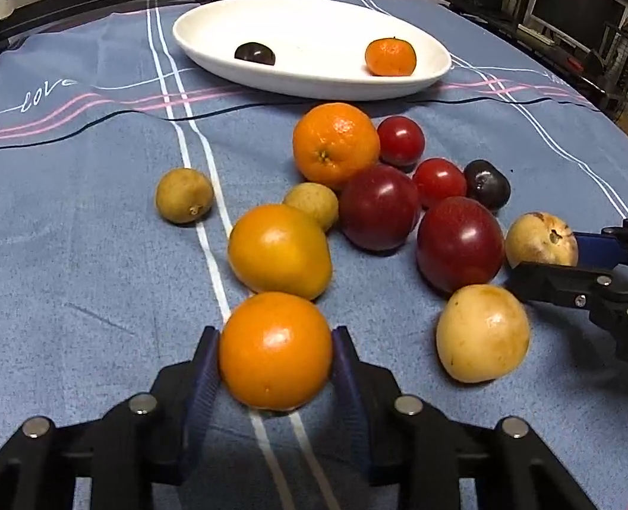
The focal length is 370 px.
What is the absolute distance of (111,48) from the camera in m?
0.290

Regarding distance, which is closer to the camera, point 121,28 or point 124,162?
point 124,162

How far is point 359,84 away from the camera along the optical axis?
217 millimetres

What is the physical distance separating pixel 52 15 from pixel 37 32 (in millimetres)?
56

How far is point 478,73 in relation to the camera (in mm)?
328

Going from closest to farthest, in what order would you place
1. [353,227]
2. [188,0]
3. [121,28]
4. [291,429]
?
[291,429]
[353,227]
[121,28]
[188,0]

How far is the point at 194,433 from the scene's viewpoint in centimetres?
7.7

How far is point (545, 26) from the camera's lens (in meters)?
1.079

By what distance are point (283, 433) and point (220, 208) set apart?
0.112 metres

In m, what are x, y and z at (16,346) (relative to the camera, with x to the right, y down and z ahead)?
(-0.123, 0.040, 0.112)

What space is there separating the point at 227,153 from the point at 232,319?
121mm

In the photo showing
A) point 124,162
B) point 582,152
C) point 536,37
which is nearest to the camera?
point 124,162

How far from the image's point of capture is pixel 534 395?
0.131 m

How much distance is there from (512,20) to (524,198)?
1259mm

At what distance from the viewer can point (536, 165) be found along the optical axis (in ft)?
0.786

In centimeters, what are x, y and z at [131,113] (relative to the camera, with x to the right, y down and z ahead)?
(-12.2, -9.6, 21.1)

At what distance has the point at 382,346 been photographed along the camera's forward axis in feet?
0.458

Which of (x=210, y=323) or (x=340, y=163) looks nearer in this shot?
(x=210, y=323)

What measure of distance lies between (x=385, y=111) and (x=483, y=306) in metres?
0.177

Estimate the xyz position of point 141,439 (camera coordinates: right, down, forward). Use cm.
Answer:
(-3.6, 4.1, 6.6)

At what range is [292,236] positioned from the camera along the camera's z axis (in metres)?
0.130

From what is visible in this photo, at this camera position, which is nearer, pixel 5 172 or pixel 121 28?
pixel 5 172
